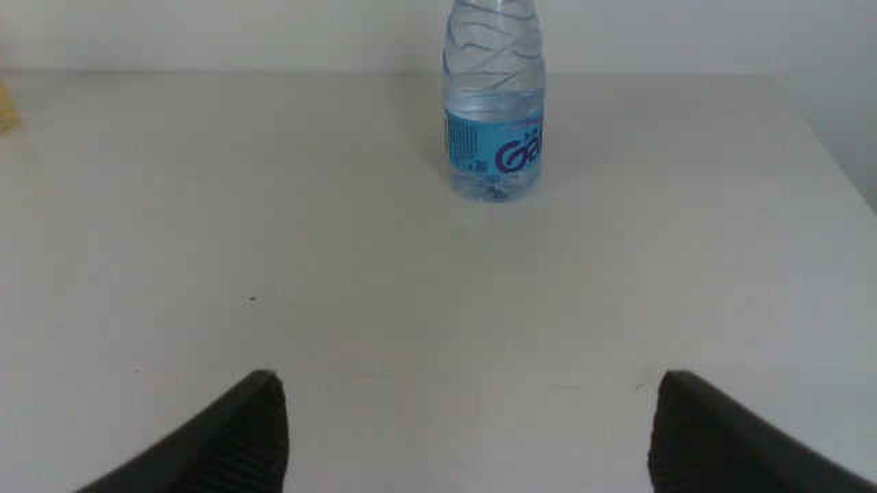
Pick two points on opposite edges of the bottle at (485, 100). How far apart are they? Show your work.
True size ~ 6.4 cm
Opposite edges: (444, 100), (543, 100)
Size in the image = 543 - 444 = 99 px
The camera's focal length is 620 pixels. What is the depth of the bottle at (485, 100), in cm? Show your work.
Depth = focal length * true size / size in the image = 620 * 6.4 / 99 = 40.1 cm
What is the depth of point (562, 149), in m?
0.48
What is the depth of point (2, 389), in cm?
30.8
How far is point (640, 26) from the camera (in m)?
0.58
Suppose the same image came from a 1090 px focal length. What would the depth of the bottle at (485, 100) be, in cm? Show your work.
Depth = focal length * true size / size in the image = 1090 * 6.4 / 99 = 70.5 cm
